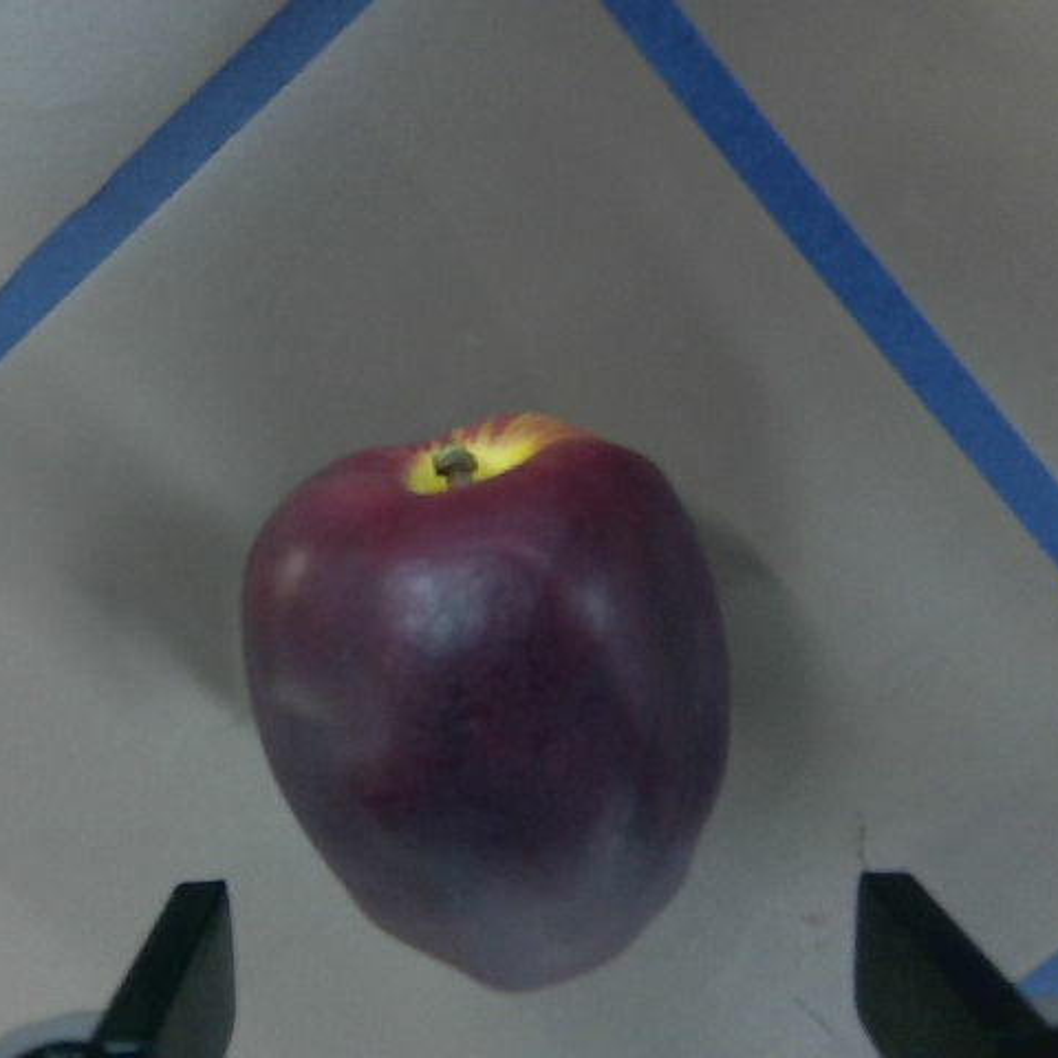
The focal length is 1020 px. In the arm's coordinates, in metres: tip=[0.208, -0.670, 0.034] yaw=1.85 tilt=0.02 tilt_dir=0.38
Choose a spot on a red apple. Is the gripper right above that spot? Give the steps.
Red apple: pixel (488, 651)
Going straight down, the gripper lands at: (537, 899)
Gap right in the image ≈ -0.008 m
Gap up in the image ≈ 0.046 m
Image right, in the arm's axes = (cos(yaw), sin(yaw)) = (cos(1.85), sin(1.85)) = (-0.276, 0.961)
Image up, in the arm's axes = (-sin(yaw), cos(yaw)) = (-0.961, -0.276)
Move = gap right × image right + gap up × image up = -0.008 × (-0.276, 0.961) + 0.046 × (-0.961, -0.276) = (-0.042, -0.020) m
Target = tip + move = (0.208, -0.670) + (-0.042, -0.020) = (0.166, -0.690) m
Distance to move = √((-0.042)² + (-0.020)²) = 0.047 m
Lined up (within 0.02 m)? 0.047 ≥ 0.02, so no
